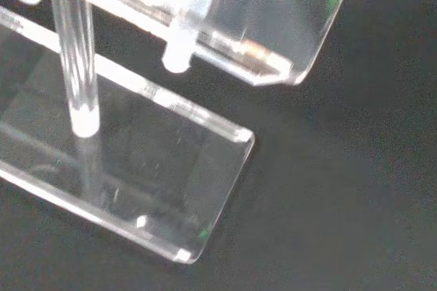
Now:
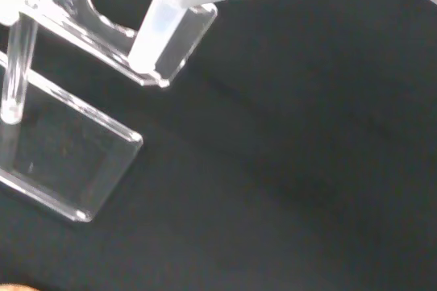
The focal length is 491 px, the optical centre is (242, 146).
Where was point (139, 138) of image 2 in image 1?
[248, 136]
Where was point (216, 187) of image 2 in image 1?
[359, 194]
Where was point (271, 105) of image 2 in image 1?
[420, 68]
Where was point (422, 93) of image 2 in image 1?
out of view
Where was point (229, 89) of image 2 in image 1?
[360, 53]
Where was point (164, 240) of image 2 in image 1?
[297, 278]
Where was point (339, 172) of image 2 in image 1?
out of view
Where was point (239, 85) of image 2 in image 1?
[374, 47]
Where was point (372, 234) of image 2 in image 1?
out of view
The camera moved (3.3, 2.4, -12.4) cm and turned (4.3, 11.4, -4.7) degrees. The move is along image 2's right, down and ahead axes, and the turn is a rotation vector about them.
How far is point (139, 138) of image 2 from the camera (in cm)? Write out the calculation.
Match in image 1: (248, 136)
Lens distortion: small
With the camera's turn undone = (248, 136) rotated by (-4.3, -11.4, 4.7) degrees = (149, 170)
Disparity in y = 170 - 138 = 32 px
Pixels from centre = 170 - 146 = 24 px
Depth = (focal length * move down - pixels from centre * move ahead) / disparity = (491 * 2.4 - 24 * (-12.4)) / 32 = (1178.4 - (-297.6)) / 32 = 1476 / 32 = 46.1 cm
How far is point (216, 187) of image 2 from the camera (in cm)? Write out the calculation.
Match in image 1: (359, 194)
Lens distortion: small
With the camera's turn undone = (359, 194) rotated by (-4.3, -11.4, 4.7) degrees = (254, 235)
Disparity in y = 235 - 187 = 48 px
Pixels from centre = 235 - 146 = 89 px
Depth = (focal length * move down - pixels from centre * move ahead) / disparity = (491 * 2.4 - 89 * (-12.4)) / 48 = (1178.4 - (-1103.6)) / 48 = 2282 / 48 = 47.5 cm
